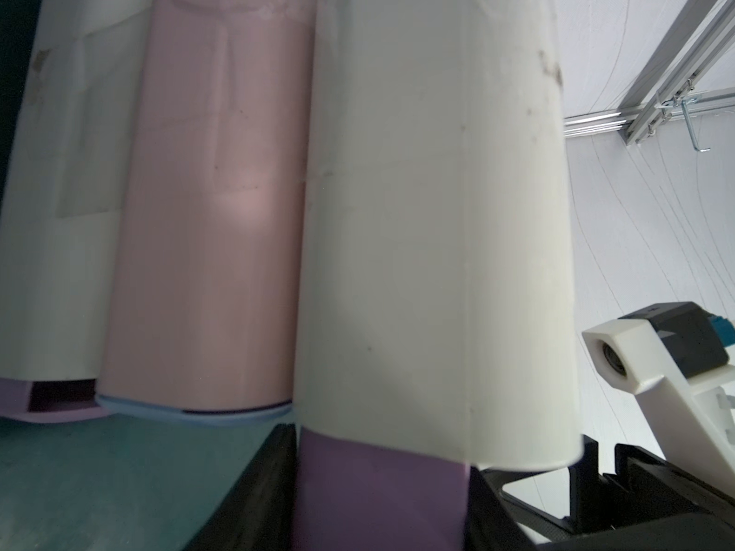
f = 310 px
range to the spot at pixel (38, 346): 10 cm
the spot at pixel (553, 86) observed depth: 7 cm
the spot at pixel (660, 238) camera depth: 66 cm
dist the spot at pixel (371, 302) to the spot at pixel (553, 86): 6 cm
